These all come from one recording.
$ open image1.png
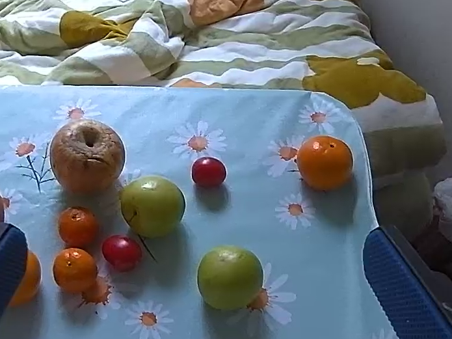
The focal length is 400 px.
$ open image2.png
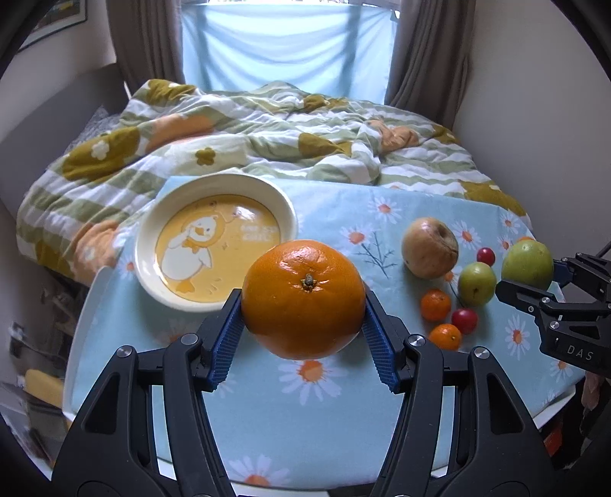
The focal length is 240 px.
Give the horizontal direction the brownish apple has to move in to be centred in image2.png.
Left
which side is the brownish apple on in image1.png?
Left
